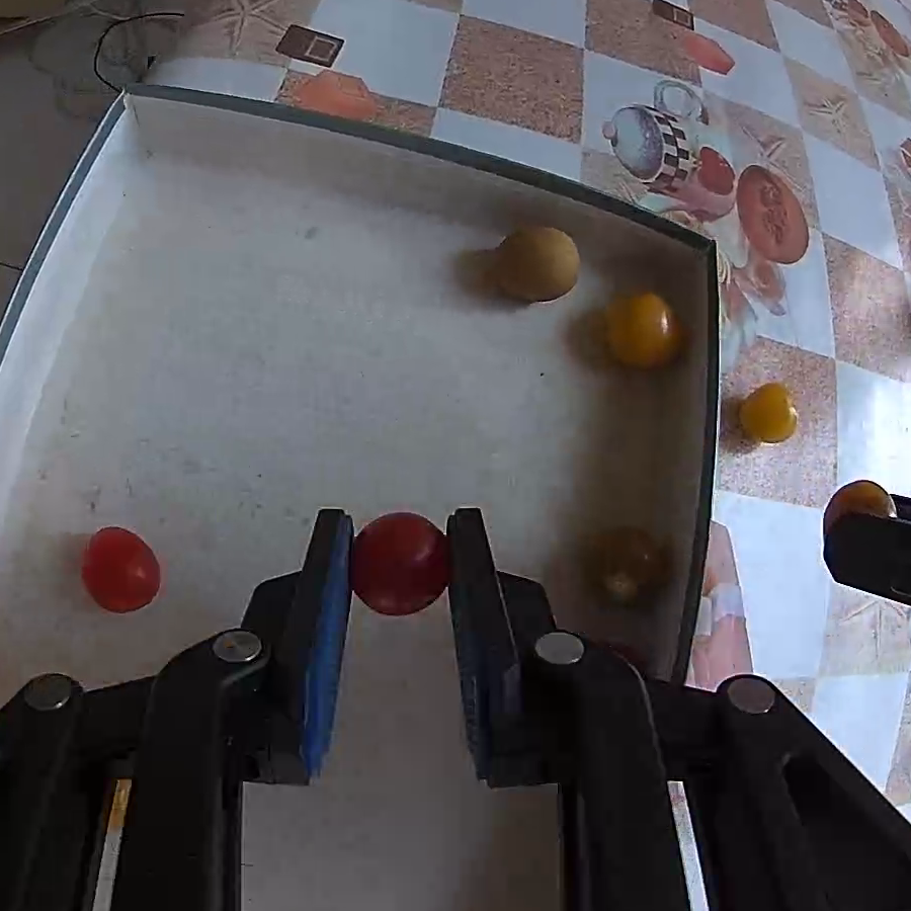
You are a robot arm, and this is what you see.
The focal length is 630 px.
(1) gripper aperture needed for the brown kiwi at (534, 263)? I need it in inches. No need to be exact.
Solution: 1in
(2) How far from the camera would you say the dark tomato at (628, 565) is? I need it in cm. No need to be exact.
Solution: 17cm
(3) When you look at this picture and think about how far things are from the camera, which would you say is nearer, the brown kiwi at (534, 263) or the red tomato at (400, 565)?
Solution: the red tomato
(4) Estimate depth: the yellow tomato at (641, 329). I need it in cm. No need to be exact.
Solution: 19cm
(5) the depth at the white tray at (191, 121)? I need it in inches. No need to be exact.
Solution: 8in
